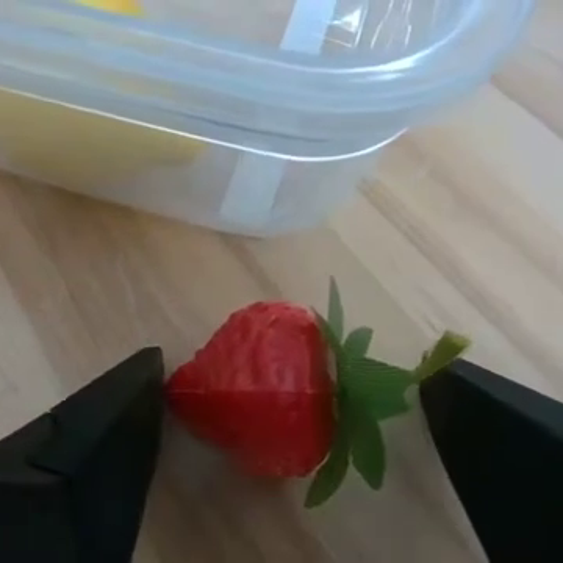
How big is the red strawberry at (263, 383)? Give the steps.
Actual span ≈ 2.8 cm
Edge pixels: (214, 334), (328, 448)
Span in pixels = sqrt((328 - 214)^2 + (448 - 334)^2) = 161 px
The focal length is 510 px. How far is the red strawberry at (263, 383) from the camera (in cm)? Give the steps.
Distance = focal length * actual span / span in pixels = 510 * 2.8 / 161 = 8.9 cm
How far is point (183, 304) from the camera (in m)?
0.119
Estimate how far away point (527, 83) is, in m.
0.147
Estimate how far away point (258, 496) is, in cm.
10.2
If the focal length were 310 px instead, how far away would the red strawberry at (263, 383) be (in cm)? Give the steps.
Distance = focal length * actual span / span in pixels = 310 * 2.8 / 161 = 5.4 cm
